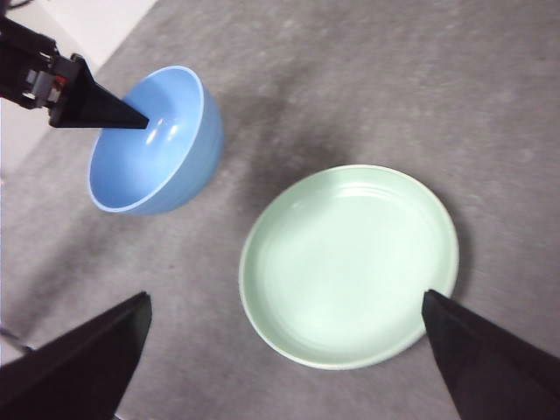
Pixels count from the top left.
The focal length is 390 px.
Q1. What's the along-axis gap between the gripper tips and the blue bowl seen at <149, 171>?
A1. 292 mm

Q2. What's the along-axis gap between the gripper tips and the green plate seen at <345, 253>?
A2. 234 mm

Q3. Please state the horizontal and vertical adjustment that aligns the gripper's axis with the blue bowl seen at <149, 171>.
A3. left: 143 mm; down: 40 mm

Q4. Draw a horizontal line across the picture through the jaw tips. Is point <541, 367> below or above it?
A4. below

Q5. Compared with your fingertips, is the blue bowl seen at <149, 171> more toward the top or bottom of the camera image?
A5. top

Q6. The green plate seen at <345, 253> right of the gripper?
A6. yes

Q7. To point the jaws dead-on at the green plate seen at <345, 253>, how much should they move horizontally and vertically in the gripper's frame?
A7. right: 56 mm; down: 105 mm

